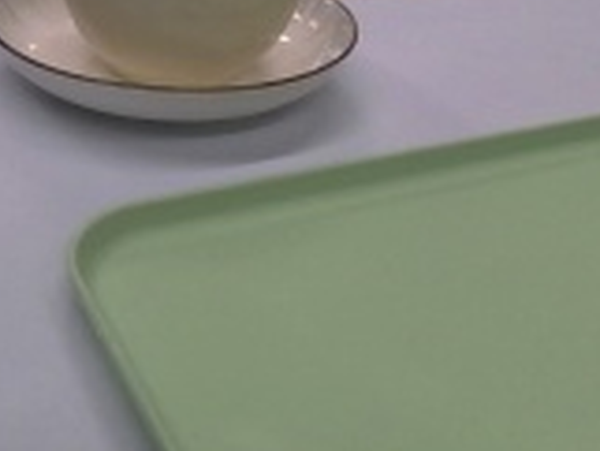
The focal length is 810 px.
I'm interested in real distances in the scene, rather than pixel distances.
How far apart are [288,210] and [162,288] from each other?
7.0cm

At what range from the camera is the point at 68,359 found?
23.5 centimetres

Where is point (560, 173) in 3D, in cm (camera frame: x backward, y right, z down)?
(-37.0, 11.0, -2.2)

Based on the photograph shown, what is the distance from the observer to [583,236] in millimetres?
331

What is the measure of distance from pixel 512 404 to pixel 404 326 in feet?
0.134

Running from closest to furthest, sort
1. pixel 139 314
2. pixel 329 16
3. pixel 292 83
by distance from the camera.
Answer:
pixel 139 314 < pixel 292 83 < pixel 329 16

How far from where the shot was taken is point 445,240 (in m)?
0.313

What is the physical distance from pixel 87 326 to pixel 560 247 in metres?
0.181

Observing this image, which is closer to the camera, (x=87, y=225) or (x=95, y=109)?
(x=87, y=225)

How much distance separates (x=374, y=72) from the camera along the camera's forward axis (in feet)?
1.459

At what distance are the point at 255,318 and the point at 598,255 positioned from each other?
140 mm

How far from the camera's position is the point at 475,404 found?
245mm

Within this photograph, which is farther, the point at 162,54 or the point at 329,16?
the point at 329,16

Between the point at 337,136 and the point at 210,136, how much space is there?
5.9cm

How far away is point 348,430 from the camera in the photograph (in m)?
0.227

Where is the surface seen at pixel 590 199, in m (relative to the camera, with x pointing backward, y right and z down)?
(-0.356, 0.118, -0.010)

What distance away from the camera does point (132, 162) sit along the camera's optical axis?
0.335 meters

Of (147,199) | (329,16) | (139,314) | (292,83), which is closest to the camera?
(139,314)

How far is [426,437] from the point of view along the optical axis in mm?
231

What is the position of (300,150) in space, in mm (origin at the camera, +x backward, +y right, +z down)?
(-364, -2, -33)

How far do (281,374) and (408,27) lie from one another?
0.315 meters

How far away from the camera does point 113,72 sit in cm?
38.2
